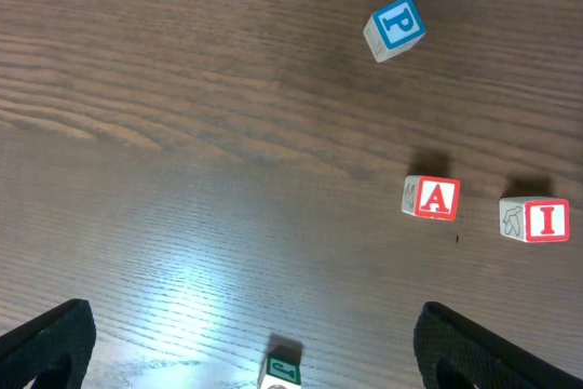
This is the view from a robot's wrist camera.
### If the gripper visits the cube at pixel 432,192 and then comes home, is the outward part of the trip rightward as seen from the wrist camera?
yes

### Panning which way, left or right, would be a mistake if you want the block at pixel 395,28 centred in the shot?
left

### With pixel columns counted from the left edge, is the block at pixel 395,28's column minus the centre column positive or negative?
positive

